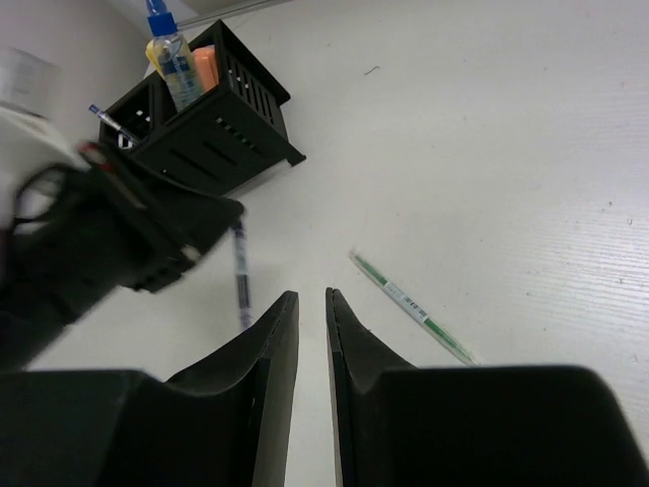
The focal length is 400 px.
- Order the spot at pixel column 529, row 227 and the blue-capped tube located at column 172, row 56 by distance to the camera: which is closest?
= spot at pixel column 529, row 227
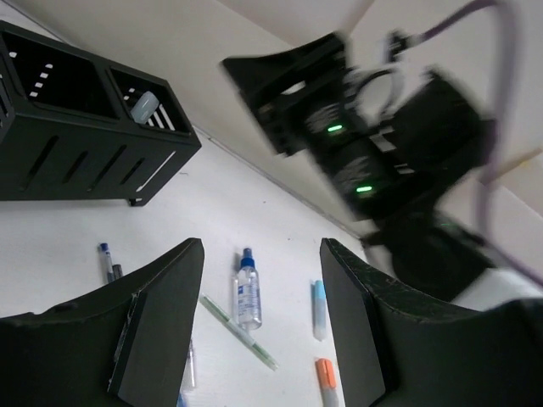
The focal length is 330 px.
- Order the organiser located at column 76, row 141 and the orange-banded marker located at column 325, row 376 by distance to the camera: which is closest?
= organiser
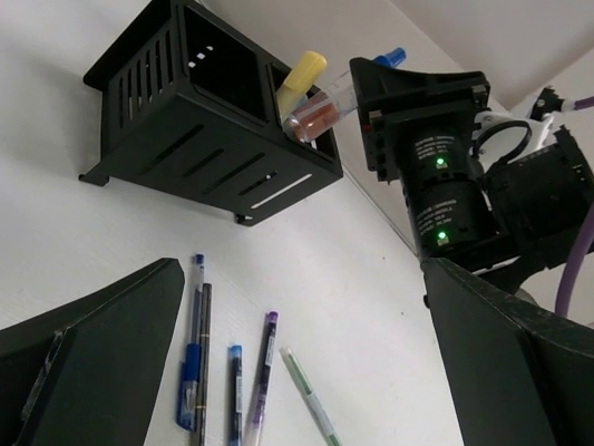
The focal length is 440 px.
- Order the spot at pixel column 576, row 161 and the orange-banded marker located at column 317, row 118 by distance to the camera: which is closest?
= spot at pixel column 576, row 161
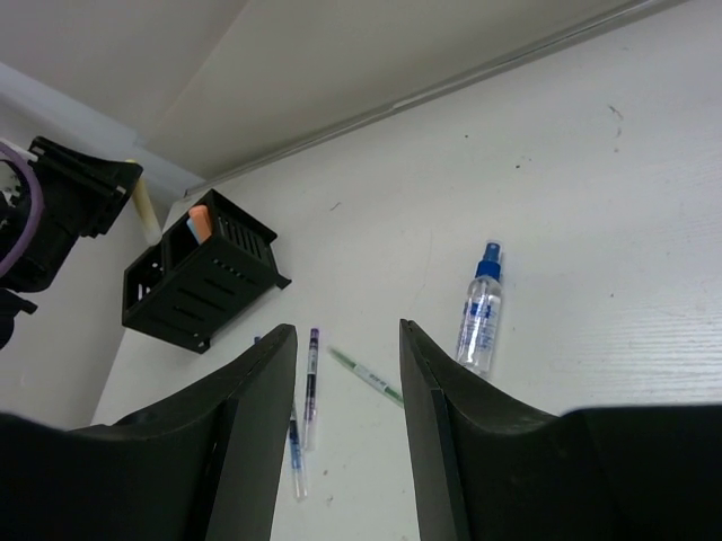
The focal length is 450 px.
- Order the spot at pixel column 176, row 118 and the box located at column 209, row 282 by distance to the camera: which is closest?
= box located at column 209, row 282
